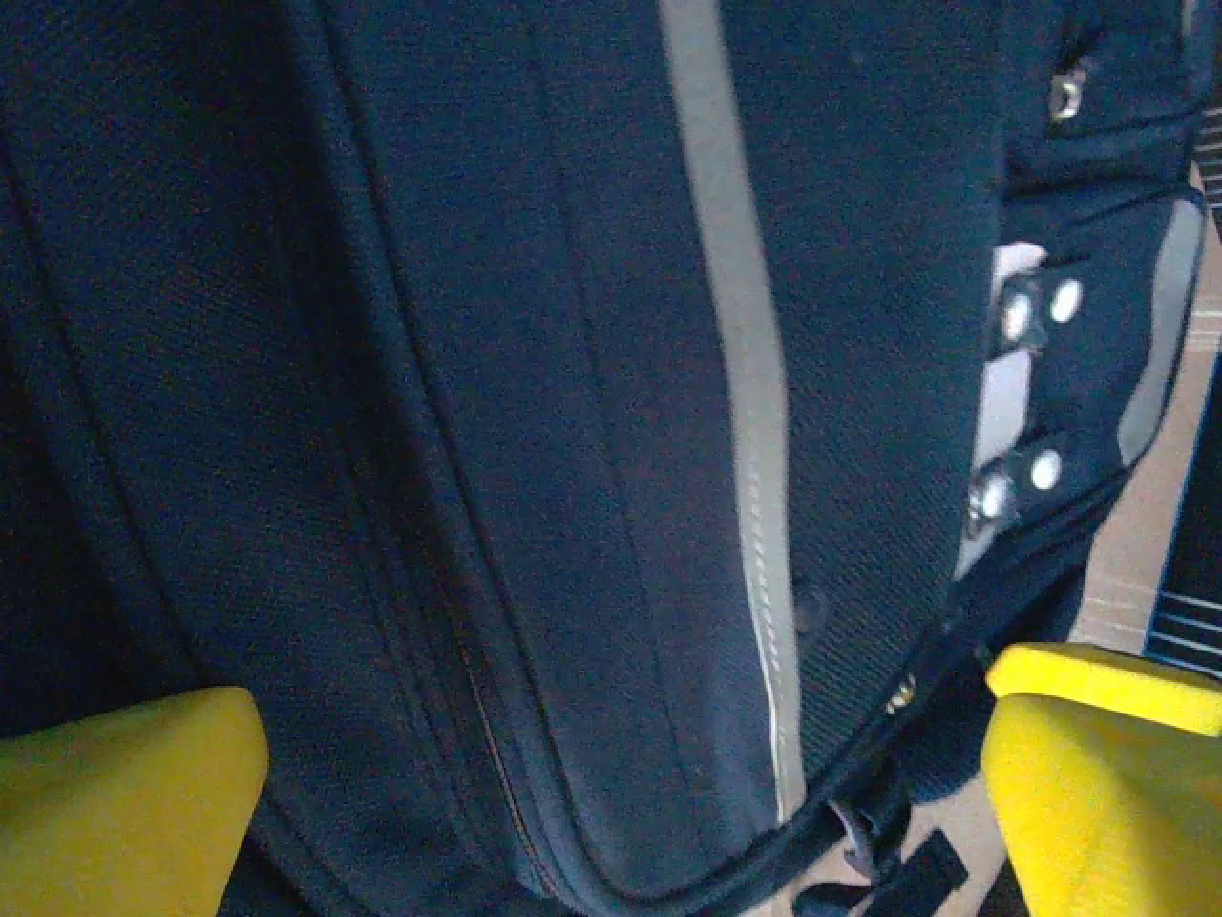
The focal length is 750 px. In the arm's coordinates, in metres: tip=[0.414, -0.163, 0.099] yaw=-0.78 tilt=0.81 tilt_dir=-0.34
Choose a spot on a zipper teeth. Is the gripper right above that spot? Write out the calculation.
Zipper teeth: pixel (489, 740)
Spot straight below the gripper: (519, 673)
Gap right in the image ≈ -0.001 m
Gap up in the image ≈ -0.013 m
Image right, in the arm's axes = (cos(yaw), sin(yaw)) = (cos(-0.78), sin(-0.78)) = (0.711, -0.703)
Image up, in the arm's axes = (-sin(yaw), cos(yaw)) = (0.703, 0.711)
Move = gap right × image right + gap up × image up = -0.001 × (0.711, -0.703) + (-0.013) × (0.703, 0.711) = (-0.010, -0.009) m
New position = tip + move = (0.414, -0.163) + (-0.010, -0.009) = (0.404, -0.172) m
Length of the move = √((-0.010)² + (-0.009)²) = 0.013 m
Lined up (within 0.02 m)? 0.013 < 0.02, so yes
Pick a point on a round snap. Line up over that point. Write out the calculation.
Round snap: pixel (1045, 469)
Spot straight below the gripper: (519, 673)
Gap right in the image ≈ 0.223 m
Gap up in the image ≈ 0.004 m
Image right, in the arm's axes = (cos(yaw), sin(yaw)) = (cos(-0.78), sin(-0.78)) = (0.711, -0.703)
Image up, in the arm's axes = (-sin(yaw), cos(yaw)) = (0.703, 0.711)
Move = gap right × image right + gap up × image up = 0.223 × (0.711, -0.703) + 0.004 × (0.703, 0.711) = (0.161, -0.154) m
New position = tip + move = (0.414, -0.163) + (0.161, -0.154) = (0.575, -0.317) m
Length of the move = √(0.161² + (-0.154)²) = 0.223 m
Lined up before moving (within 0.02 m)? 0.223 ≥ 0.02, so no
